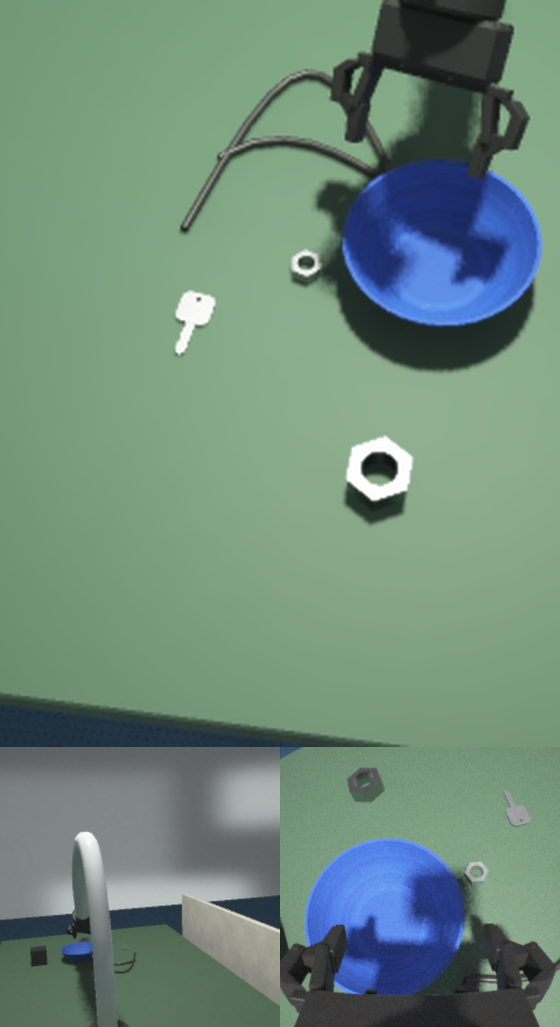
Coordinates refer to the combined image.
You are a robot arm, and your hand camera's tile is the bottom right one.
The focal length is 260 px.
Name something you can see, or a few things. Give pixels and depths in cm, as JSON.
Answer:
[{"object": "key", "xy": [515, 812], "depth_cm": 25.6}, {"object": "bowl", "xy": [388, 915], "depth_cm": 23.7}, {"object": "nut", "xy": [479, 868], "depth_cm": 23.9}]

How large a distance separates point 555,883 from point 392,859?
0.161 meters

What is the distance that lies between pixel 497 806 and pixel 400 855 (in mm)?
125

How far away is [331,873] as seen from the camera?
225 millimetres

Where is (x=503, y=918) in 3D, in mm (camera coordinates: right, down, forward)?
(76, 29, 225)

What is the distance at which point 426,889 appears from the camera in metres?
0.232

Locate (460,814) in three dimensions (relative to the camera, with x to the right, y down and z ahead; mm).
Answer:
(43, -78, 267)

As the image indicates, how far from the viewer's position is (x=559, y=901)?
0.727 feet

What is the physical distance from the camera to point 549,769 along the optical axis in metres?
0.274

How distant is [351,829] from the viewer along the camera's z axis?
28.0 cm

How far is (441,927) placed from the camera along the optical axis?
21.6 centimetres

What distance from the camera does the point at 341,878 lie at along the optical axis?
23.3 centimetres

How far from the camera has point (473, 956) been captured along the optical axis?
0.715 ft
